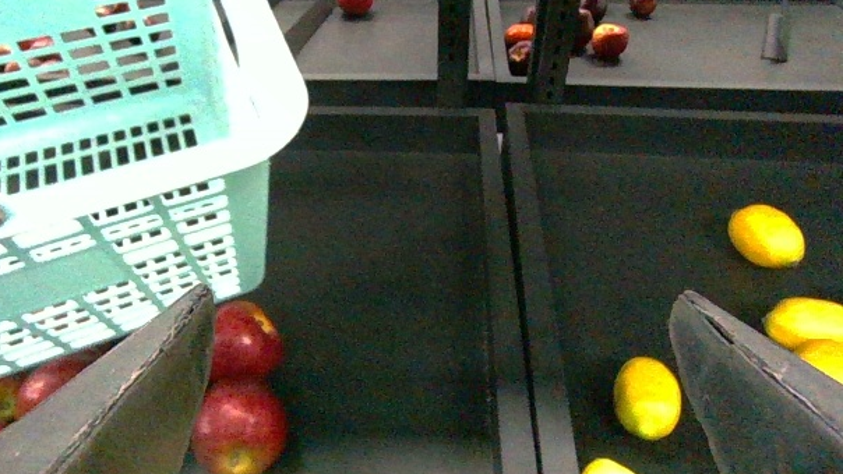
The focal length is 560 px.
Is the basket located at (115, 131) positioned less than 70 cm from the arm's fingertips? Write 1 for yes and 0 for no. 1
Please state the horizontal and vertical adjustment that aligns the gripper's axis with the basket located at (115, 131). left 24.0 cm and down 12.0 cm
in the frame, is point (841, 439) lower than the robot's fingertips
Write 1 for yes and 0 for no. 1
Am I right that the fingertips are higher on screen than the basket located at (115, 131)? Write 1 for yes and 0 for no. 0
